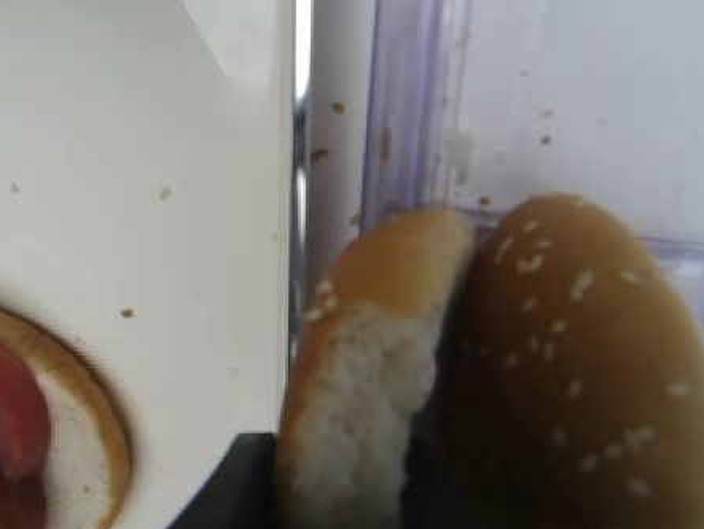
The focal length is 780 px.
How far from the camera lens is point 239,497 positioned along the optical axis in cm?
9.5

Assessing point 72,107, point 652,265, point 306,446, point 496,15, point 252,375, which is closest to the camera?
point 306,446

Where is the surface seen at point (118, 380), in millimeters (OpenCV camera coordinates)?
(-62, 31, 204)

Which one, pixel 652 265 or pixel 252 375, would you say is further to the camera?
pixel 252 375

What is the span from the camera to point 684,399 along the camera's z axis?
3.96 inches

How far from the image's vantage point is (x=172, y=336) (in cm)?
19.6

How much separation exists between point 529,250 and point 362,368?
4.2 centimetres

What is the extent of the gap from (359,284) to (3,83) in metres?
0.118

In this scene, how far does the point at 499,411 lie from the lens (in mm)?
119

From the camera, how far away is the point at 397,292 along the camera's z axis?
0.098m

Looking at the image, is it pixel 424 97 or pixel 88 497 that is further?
pixel 88 497

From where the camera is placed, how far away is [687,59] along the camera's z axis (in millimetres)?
151

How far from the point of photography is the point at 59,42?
0.554 feet

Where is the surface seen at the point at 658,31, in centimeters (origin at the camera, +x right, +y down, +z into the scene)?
(5.8, -4.4, 15.0)

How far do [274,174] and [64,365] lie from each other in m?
0.076

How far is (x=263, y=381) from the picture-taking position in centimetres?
19.7

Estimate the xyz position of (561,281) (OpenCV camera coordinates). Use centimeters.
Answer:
(3.0, 0.2, 11.4)

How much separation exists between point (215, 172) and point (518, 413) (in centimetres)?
9.3

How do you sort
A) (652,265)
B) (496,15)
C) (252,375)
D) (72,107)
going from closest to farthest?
1. (652,265)
2. (496,15)
3. (72,107)
4. (252,375)

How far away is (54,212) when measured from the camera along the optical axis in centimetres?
18.7

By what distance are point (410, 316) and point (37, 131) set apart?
0.396ft
